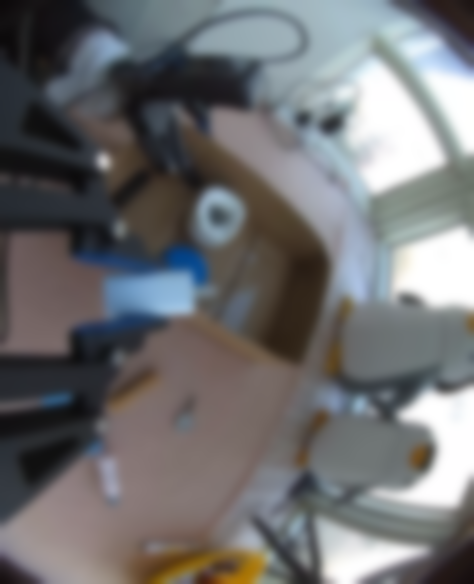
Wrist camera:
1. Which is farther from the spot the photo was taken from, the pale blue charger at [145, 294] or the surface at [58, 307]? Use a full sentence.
In this photo, of the pale blue charger at [145, 294] and the surface at [58, 307], the more distant one is the surface at [58, 307].
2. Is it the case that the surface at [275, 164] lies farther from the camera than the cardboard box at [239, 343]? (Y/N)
Y
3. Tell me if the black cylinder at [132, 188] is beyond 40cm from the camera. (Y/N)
N
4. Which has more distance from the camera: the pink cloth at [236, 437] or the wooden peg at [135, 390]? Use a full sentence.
Of the wooden peg at [135, 390] and the pink cloth at [236, 437], the more remote from the camera is the pink cloth.
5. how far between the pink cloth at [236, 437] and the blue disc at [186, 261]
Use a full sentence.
The real-world distance between the pink cloth at [236, 437] and the blue disc at [186, 261] is approximately 21.3cm.
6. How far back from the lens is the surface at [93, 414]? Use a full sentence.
The image puts the surface at [93, 414] at a depth of 6.0cm.
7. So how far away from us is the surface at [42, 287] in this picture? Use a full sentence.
From the look of it, the surface at [42, 287] is 16.5cm from the camera.
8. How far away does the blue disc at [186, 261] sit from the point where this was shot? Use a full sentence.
The depth of the blue disc at [186, 261] is 22.2cm.
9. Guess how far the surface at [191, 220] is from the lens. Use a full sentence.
From where the picture was taken, the surface at [191, 220] is about 21.0cm away.
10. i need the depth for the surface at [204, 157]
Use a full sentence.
The range from the camera to the surface at [204, 157] is 23.3cm.
